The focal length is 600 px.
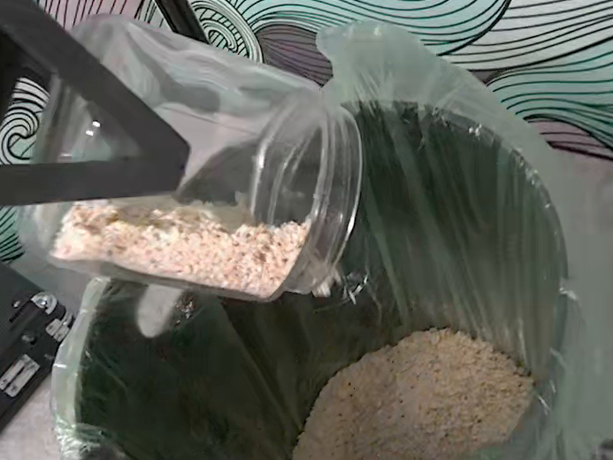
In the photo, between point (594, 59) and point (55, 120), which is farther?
point (594, 59)

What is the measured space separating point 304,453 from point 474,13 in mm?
382

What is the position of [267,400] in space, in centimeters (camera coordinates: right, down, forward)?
(-2.2, 9.5, 39.0)

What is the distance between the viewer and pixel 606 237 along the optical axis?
1.588ft

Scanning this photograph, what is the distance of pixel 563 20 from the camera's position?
0.48m

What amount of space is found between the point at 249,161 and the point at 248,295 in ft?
0.16

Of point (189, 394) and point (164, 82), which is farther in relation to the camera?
point (189, 394)

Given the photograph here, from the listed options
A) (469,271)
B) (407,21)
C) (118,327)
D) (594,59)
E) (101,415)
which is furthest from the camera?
(407,21)

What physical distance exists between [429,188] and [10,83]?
0.698ft

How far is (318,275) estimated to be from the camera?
223 millimetres

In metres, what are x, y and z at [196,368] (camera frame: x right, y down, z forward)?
(-0.056, 0.065, 0.332)

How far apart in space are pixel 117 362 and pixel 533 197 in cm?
19.1

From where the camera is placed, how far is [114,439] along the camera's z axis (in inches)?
9.88

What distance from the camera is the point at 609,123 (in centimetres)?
52.1

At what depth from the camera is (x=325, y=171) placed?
214mm

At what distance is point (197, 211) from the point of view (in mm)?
197

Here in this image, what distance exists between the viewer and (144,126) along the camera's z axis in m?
0.17
